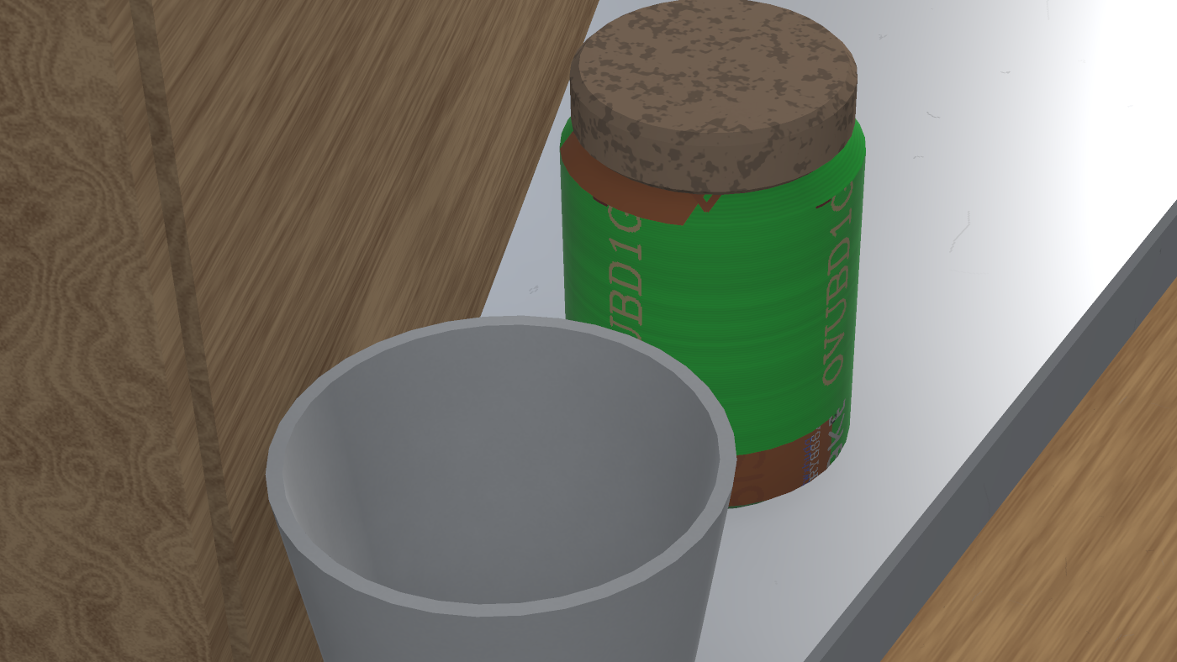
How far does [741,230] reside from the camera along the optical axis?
1.562 ft

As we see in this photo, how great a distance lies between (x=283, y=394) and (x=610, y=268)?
9.5 centimetres

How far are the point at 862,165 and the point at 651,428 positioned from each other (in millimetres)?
89

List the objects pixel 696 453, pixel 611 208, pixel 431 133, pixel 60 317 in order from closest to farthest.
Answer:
pixel 60 317, pixel 696 453, pixel 611 208, pixel 431 133

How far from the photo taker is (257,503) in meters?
0.415

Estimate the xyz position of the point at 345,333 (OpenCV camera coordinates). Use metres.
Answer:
(-0.049, 0.001, 0.463)

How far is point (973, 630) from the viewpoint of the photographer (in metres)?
1.573

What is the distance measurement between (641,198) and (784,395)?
0.194 ft

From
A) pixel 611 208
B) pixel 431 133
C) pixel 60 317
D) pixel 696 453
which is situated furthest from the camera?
pixel 431 133

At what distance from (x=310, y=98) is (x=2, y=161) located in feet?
0.276

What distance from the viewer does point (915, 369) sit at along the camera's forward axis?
0.570m

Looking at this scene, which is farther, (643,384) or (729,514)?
(729,514)

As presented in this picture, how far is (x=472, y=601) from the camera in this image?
471mm

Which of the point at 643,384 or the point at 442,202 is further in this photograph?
the point at 442,202

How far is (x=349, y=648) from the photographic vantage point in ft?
1.314

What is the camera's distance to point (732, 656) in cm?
49.1

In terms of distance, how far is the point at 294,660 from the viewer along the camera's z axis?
448mm

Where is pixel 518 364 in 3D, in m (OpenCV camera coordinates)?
(-0.014, 0.006, 0.447)

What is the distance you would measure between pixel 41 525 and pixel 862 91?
13.69 inches

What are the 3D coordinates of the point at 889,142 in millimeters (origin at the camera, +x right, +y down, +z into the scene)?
(86, -54, 655)

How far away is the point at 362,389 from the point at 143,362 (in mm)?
73

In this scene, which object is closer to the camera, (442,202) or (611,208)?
(611,208)

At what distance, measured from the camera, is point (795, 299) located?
0.492 m
